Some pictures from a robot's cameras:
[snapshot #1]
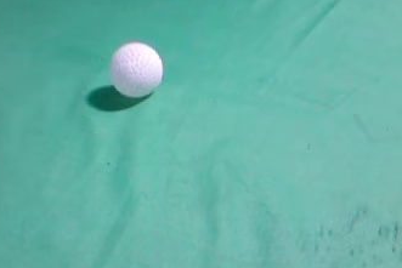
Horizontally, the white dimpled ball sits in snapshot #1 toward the left.
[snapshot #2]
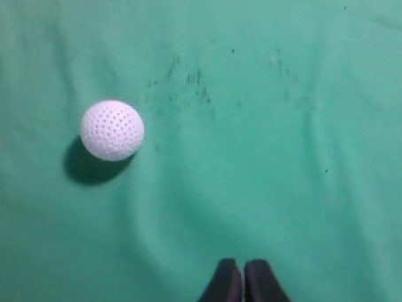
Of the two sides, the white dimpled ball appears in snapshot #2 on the left.
